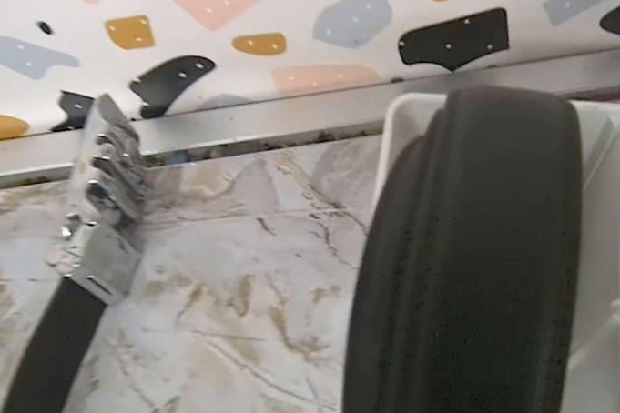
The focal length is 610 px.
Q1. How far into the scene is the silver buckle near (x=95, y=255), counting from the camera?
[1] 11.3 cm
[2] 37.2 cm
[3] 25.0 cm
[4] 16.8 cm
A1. [3]

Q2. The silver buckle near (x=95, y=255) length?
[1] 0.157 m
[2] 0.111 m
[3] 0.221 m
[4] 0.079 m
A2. [4]

